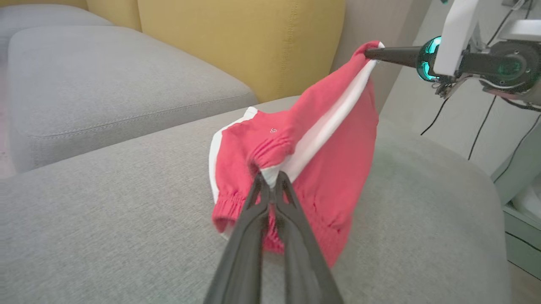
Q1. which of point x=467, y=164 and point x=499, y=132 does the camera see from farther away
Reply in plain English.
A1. Point x=499, y=132 is farther.

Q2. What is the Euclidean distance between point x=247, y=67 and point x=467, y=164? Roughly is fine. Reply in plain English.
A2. Just about 641 mm.

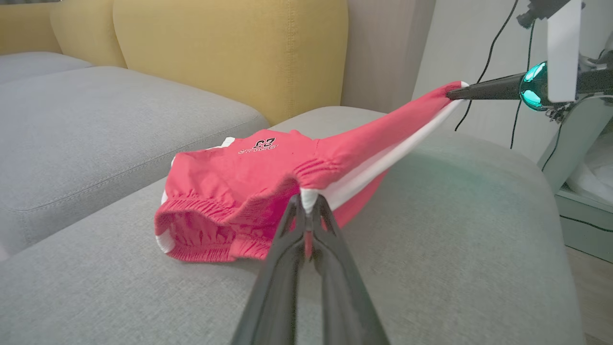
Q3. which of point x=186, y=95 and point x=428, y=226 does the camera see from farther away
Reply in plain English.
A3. Point x=186, y=95 is farther.

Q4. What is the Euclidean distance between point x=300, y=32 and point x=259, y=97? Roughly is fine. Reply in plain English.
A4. Just about 208 mm.

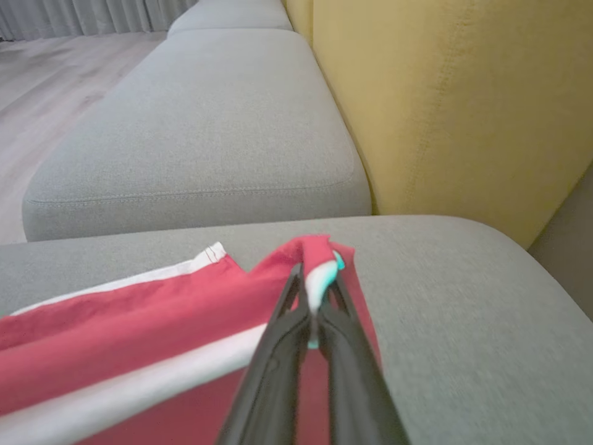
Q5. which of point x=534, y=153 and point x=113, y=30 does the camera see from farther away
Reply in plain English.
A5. Point x=113, y=30 is farther.

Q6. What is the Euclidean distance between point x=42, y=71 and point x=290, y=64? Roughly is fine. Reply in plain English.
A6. Just about 2154 mm.

